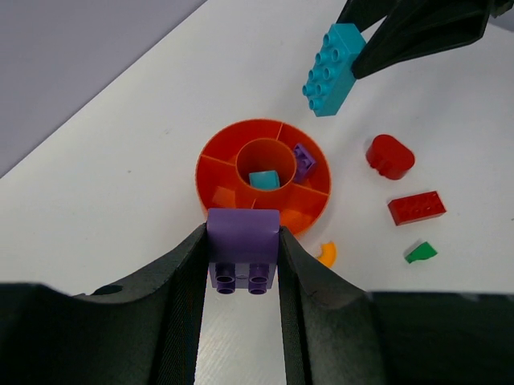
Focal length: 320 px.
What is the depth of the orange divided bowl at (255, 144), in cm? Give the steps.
Actual size ≈ 14.8 cm
Edge pixels: (200, 154), (329, 189)
Size in the image = √((329 - 200)² + (189 - 154)²) = 134 px
Distance = focal length · actual size / size in the image = 320 · 14.8 / 134 = 35.3 cm
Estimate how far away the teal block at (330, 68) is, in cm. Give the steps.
Actual size ≈ 3.2 cm
Edge pixels: (314, 62), (354, 77)
Size in the image = √((354 - 314)² + (77 - 62)²) = 43 px
Distance = focal length · actual size / size in the image = 320 · 3.2 / 43 = 23.8 cm
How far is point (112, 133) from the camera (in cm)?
47.6
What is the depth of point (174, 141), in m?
0.47
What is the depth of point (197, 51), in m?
0.55
